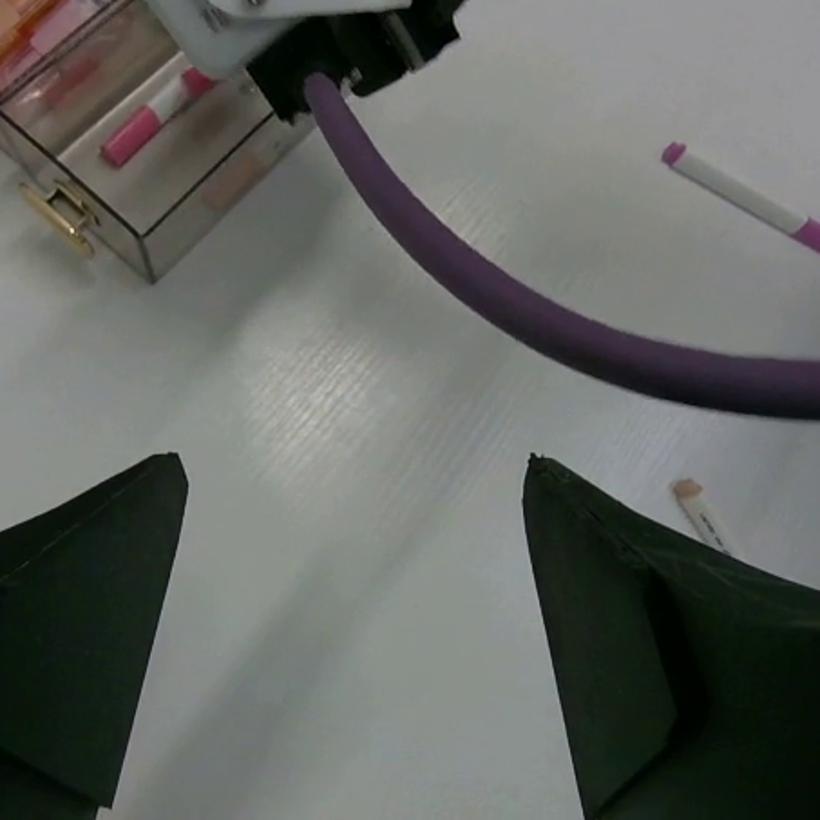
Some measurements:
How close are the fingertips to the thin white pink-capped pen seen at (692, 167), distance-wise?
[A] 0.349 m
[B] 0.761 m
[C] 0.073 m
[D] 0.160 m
[A] 0.349 m
